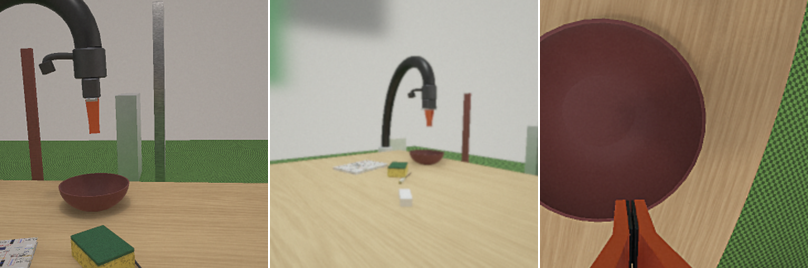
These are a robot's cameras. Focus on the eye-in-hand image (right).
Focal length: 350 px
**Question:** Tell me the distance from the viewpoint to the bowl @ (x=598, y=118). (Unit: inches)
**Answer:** 11.8

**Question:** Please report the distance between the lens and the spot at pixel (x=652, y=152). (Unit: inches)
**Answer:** 12.2

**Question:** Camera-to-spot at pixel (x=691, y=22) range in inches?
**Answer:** 11.7

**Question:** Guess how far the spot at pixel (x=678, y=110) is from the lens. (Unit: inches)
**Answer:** 11.5

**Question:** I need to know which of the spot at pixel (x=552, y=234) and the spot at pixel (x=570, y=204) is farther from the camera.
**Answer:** spot at pixel (x=552, y=234)

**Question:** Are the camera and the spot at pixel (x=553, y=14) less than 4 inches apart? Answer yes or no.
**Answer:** no

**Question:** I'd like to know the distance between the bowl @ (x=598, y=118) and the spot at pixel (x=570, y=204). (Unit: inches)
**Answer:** 3.1

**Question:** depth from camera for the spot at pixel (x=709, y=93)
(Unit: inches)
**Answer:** 12.6

